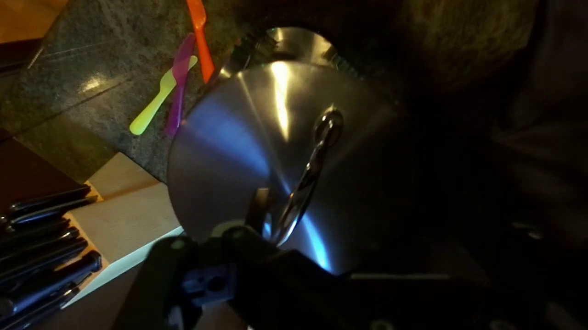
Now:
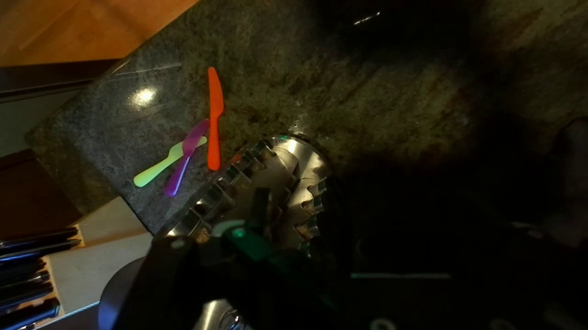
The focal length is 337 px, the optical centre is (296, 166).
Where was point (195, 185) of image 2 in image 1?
hidden
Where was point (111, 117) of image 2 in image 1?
[83, 63]
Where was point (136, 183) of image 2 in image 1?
[133, 132]
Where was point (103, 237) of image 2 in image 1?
[119, 190]
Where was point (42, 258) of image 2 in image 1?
[65, 216]
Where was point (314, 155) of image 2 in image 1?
[317, 38]
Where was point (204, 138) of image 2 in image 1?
[193, 58]
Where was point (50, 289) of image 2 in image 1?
[85, 243]
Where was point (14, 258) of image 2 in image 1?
[36, 218]
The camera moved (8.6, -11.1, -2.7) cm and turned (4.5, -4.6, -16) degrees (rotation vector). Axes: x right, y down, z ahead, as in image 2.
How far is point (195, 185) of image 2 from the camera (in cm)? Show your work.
Match in image 1: hidden, so can't triangulate
Depth by eye ≈ 60.5 cm
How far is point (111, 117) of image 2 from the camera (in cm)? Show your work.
Match in image 1: (83, 63)
Lens distortion: small
Corrected for the turn = (83, 63) rotated by (-4.5, 4.6, 16) degrees = (154, 48)
Parallax in y = 48 - 117 = -69 px
Pixels from centre = 48 - 166 = -118 px
Depth = (focal length × move down - pixels from centre × move ahead) / parallax = (337 × (-11.1) - (-118) × (-2.7)) / (-69) = (-3740.7 - 318.6) / (-69) = -4059.3 / (-69) = 58.8 cm
